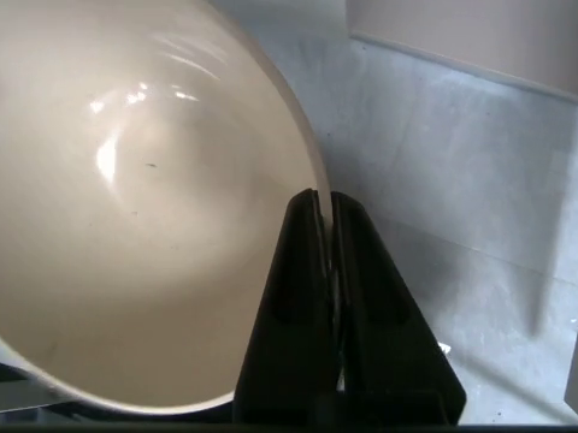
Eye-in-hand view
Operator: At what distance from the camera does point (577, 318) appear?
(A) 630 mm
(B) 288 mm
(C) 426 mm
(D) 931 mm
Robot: A
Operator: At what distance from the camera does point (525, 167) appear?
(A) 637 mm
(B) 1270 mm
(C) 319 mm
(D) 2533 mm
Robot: A
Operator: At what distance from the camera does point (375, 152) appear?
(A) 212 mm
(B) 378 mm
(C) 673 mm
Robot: C
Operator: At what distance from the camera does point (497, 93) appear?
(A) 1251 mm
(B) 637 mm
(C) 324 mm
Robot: B
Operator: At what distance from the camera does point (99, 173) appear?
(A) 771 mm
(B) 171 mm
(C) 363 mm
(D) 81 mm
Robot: B
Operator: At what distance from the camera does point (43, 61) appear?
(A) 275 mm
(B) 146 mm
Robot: B
